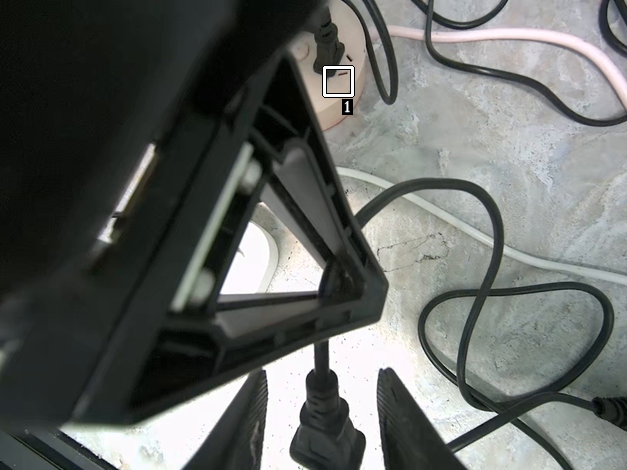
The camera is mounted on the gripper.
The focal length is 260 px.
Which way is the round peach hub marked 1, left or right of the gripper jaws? right
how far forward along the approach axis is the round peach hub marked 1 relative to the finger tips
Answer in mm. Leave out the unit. 175
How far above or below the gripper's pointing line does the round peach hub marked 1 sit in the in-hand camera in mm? 94 up
